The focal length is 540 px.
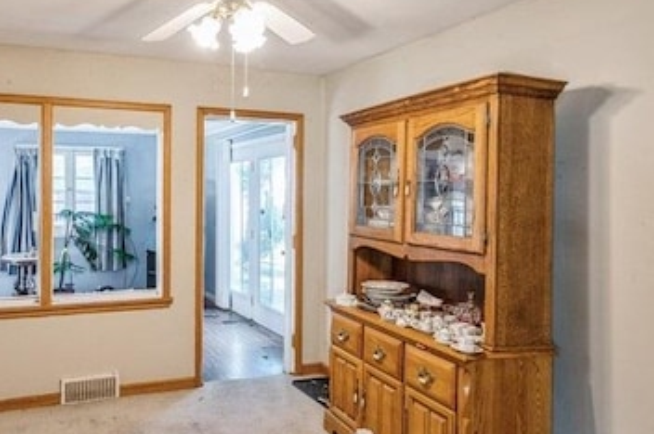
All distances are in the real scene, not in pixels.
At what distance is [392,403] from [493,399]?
22.3 inches

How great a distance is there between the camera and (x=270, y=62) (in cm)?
398

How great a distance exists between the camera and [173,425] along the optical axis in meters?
3.32

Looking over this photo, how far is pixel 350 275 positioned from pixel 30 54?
259 centimetres

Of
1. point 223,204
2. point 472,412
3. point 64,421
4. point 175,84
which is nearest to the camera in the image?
point 472,412

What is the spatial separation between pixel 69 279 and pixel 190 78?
348 cm

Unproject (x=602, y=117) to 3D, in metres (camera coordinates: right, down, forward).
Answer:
(1.18, -0.45, 2.64)

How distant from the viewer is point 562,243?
282 centimetres

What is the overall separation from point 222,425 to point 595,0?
3.03m

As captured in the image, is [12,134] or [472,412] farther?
[12,134]

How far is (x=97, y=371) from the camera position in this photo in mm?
3613

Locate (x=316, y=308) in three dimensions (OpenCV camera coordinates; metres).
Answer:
(-0.12, 0.75, 4.52)

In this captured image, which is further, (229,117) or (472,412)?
(229,117)

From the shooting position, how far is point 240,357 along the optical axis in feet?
16.0

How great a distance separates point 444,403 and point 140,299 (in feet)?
7.27

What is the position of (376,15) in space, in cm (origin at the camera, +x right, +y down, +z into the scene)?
(25, -112, 302)

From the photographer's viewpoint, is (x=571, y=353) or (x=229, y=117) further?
(x=229, y=117)

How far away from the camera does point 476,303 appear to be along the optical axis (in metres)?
3.06

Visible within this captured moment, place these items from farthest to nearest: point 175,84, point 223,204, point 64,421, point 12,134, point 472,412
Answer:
1. point 223,204
2. point 12,134
3. point 175,84
4. point 64,421
5. point 472,412

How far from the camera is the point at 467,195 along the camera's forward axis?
2.62m

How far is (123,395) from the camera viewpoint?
12.1 ft

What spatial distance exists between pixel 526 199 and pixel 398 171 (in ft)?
2.19

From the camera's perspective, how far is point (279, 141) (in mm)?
5610
